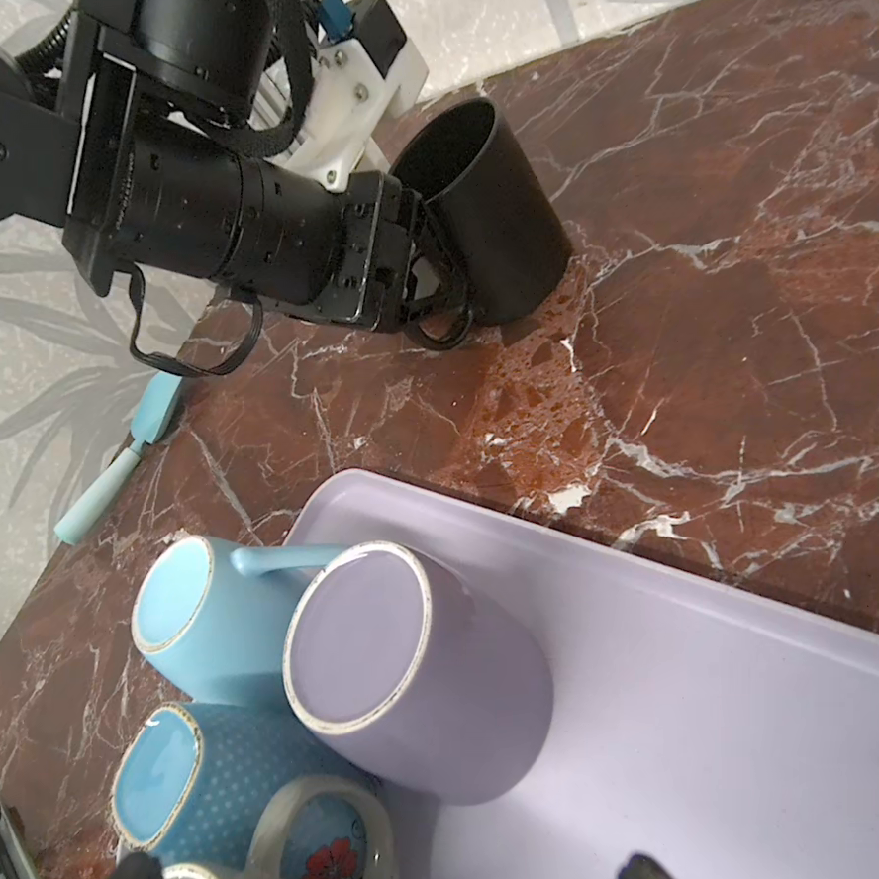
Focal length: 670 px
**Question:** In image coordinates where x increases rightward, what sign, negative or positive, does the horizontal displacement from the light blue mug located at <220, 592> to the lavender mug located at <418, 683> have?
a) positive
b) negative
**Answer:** a) positive

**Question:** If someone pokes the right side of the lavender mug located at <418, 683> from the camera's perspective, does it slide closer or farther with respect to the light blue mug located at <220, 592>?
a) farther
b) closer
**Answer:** b) closer

